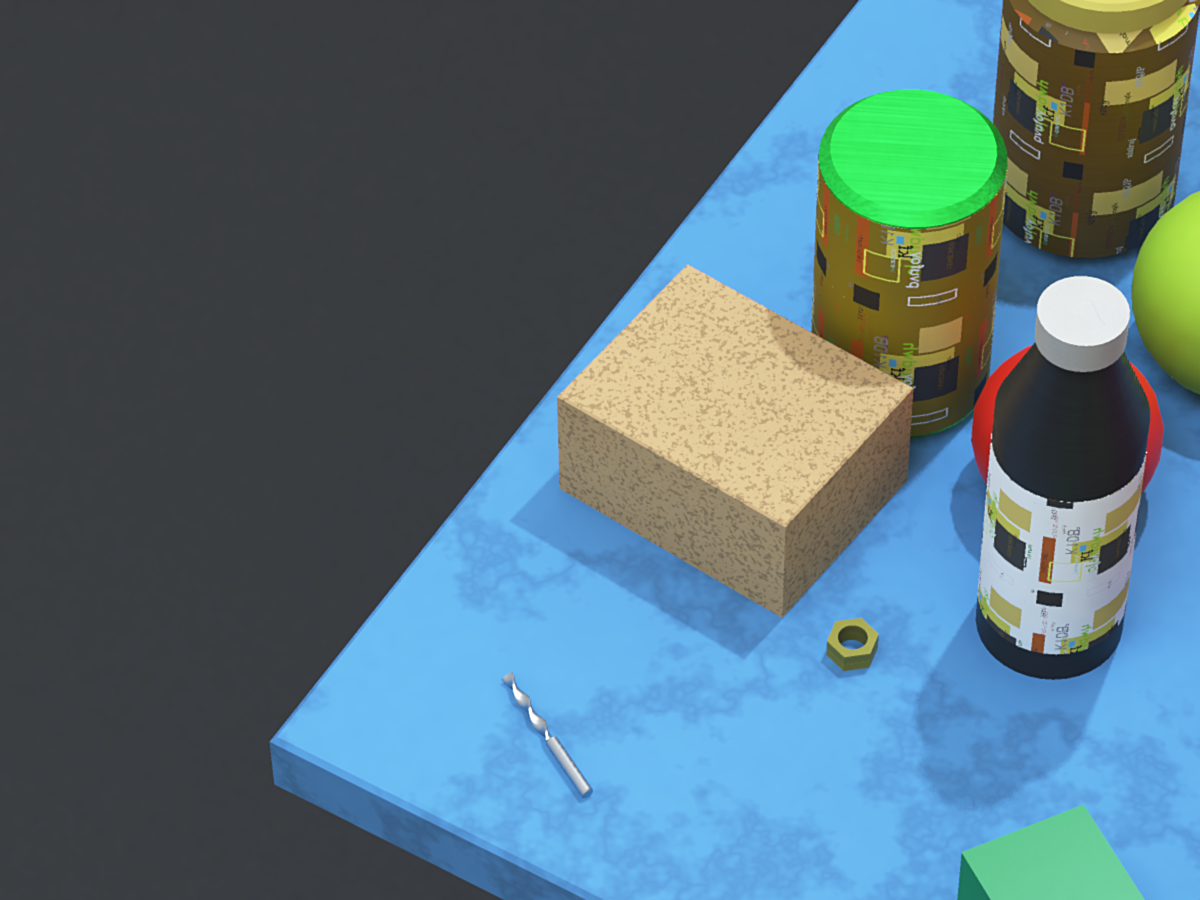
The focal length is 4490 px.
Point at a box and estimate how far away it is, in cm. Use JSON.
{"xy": [734, 439], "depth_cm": 157.2}
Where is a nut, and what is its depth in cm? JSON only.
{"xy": [852, 633], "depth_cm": 157.9}
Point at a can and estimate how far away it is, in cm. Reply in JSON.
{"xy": [912, 245], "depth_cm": 155.5}
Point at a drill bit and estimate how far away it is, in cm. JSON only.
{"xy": [550, 740], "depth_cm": 155.0}
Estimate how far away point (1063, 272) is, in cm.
169.1
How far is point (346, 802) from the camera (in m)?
1.560
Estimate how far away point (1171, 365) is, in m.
1.622
